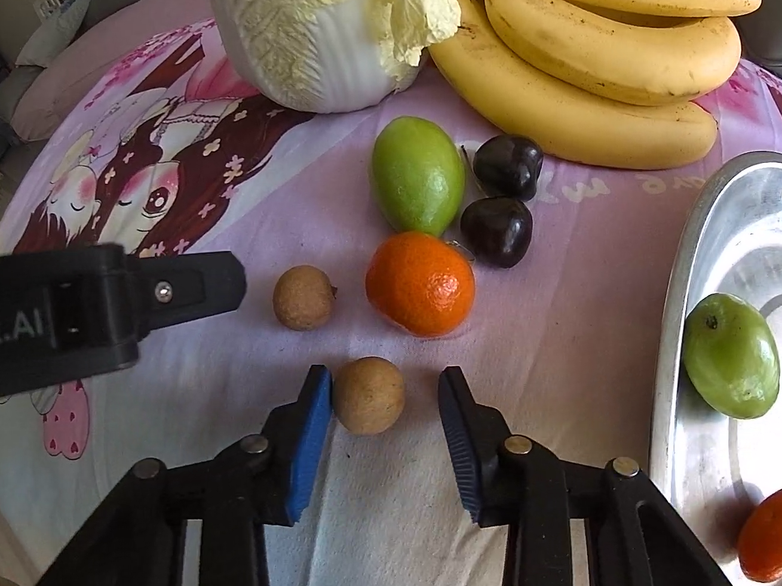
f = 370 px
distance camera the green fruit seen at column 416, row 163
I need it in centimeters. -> 13.0 centimeters.
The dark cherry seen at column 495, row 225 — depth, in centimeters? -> 13.1 centimeters.
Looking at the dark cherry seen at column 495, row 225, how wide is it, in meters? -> 0.028 meters.
